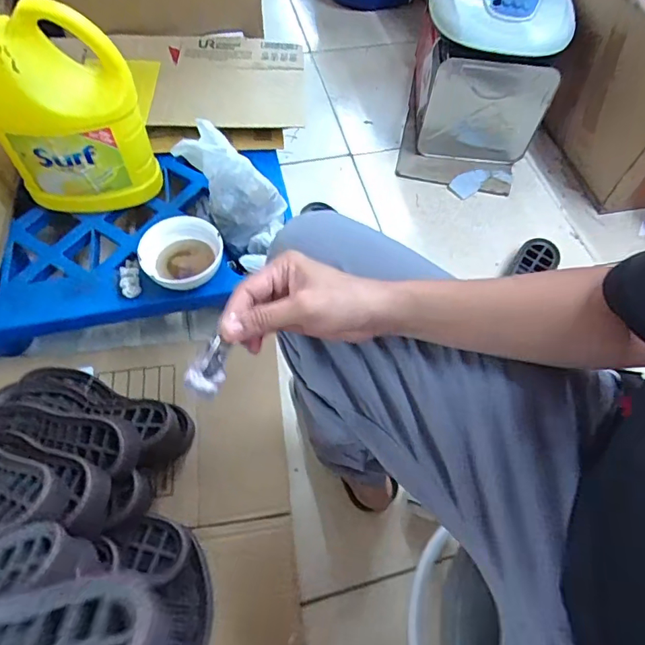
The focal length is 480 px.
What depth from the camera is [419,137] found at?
3.278ft

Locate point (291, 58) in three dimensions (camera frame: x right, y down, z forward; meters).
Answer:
(-0.059, -0.513, 0.901)

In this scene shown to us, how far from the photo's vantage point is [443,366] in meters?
0.388

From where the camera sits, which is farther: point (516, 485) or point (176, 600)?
point (176, 600)

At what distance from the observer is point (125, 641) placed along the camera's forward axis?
28.1cm

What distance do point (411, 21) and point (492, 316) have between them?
3.981ft

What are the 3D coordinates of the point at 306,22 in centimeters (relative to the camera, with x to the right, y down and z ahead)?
(-5.0, -96.5, 147.8)

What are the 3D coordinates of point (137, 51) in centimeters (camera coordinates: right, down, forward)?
(-34.8, -51.1, 87.7)

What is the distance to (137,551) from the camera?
0.612m

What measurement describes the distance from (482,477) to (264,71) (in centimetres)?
83.7

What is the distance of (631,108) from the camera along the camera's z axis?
39.58 inches

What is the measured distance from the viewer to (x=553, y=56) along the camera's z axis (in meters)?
0.868

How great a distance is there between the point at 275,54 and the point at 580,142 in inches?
28.22

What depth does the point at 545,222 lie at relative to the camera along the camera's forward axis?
3.173 feet

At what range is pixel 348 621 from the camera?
0.651 m

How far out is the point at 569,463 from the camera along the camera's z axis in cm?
36.6

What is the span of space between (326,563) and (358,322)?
1.537ft

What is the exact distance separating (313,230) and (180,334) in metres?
0.480

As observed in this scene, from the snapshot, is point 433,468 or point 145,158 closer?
point 433,468

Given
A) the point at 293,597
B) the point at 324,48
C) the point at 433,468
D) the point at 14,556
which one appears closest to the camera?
the point at 433,468

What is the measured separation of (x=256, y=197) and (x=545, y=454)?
1.672 ft

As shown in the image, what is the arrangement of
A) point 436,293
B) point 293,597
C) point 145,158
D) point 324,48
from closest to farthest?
1. point 436,293
2. point 293,597
3. point 145,158
4. point 324,48

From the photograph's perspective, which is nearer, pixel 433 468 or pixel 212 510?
pixel 433 468
